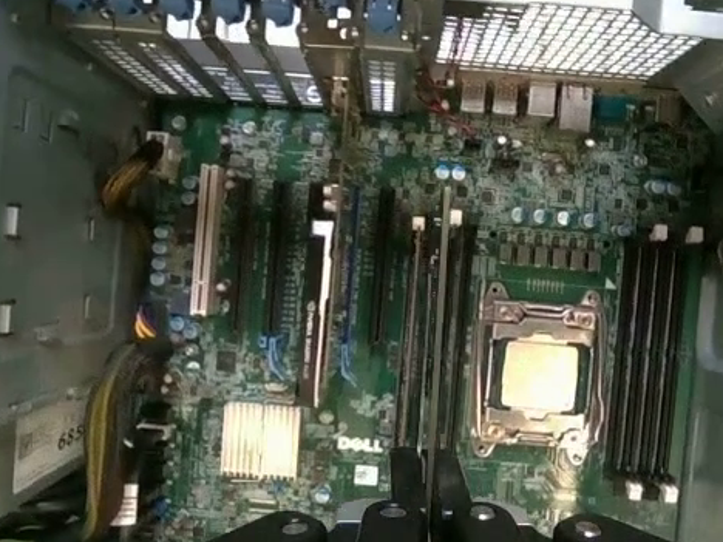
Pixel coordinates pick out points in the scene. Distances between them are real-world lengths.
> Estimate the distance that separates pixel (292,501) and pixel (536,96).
Approximately 269 mm.
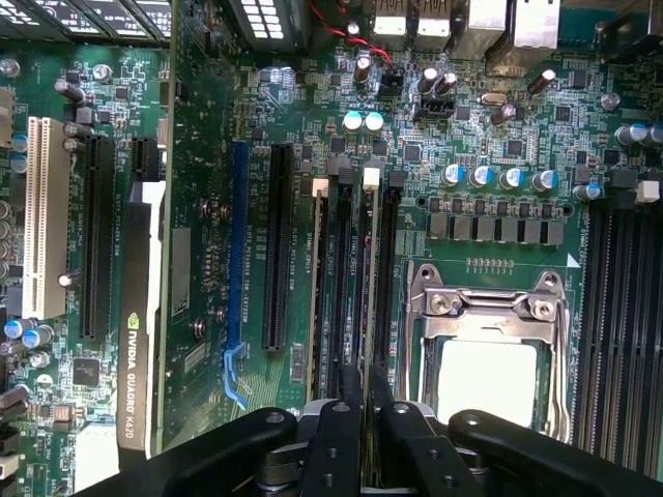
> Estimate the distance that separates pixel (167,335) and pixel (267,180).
Approximately 90 mm.
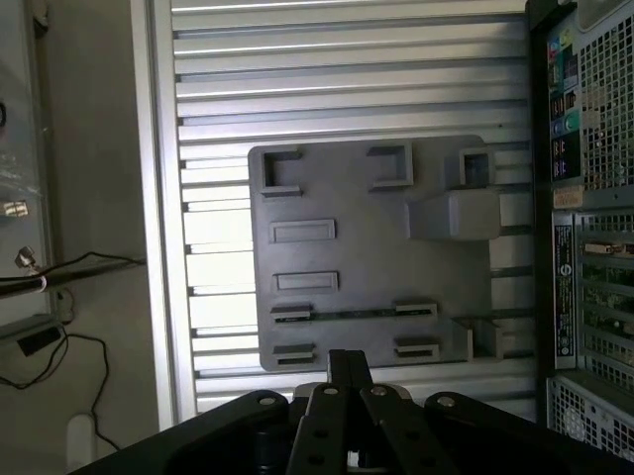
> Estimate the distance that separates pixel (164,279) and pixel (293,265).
Approximately 123 mm.
